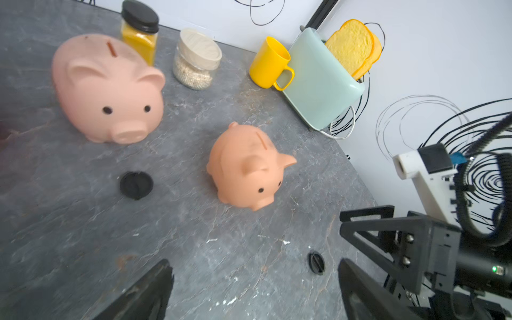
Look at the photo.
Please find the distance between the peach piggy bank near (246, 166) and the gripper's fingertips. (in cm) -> 13.7 centimetres
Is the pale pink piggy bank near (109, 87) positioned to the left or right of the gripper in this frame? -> left
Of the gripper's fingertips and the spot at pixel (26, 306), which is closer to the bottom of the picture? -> the spot at pixel (26, 306)
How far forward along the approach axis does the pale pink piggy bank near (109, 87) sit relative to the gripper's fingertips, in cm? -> 12.7 centimetres
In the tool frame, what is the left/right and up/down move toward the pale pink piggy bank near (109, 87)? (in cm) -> left by 14.3 centimetres, then up by 7.0 centimetres
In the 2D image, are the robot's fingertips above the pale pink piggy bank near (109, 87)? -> no
